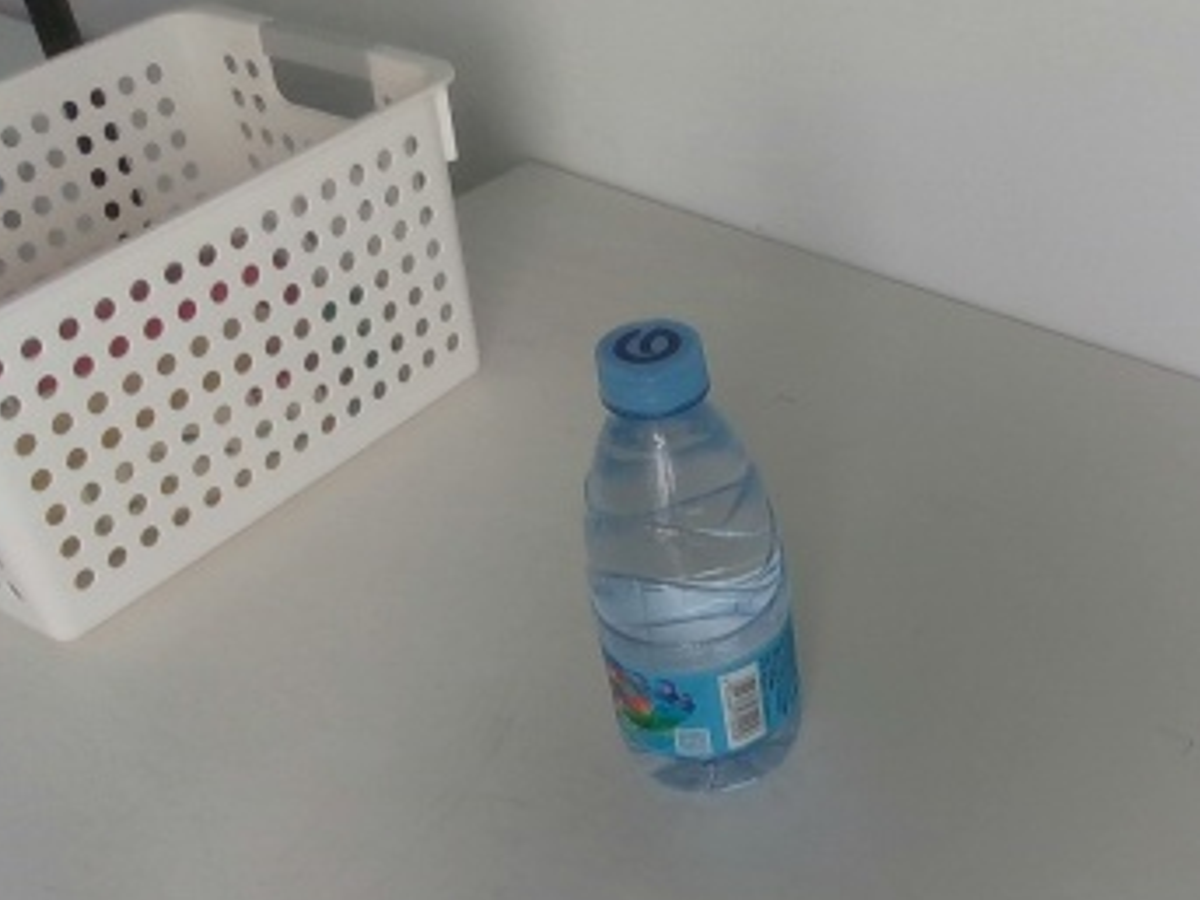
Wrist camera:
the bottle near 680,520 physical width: 2.3 inches
